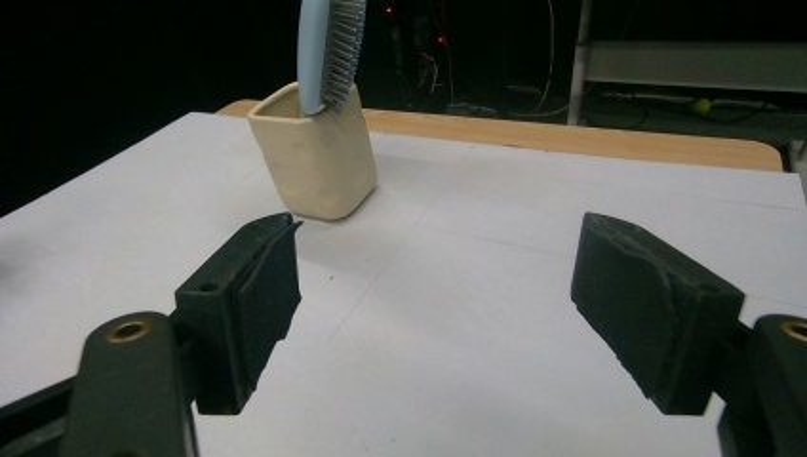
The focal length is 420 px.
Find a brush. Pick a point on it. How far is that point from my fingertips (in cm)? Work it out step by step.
Where the fingertips would meet: pixel (435, 252), depth ≈ 11.2 cm
Brush: pixel (334, 52), depth ≈ 28.9 cm
Forward = object depth - fingertip depth = 28.9 - 11.2 = 17.7 cm
Right of the fingertips ≈ -5.7 cm
Down from the fingertips ≈ -13.0 cm
Straight-line distance = √(forward² + right² + down²) = √(17.7² + (-5.7)² + (-13.0)²) = 22.7 cm
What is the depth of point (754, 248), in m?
0.29
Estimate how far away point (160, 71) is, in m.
1.30
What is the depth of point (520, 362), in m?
0.25
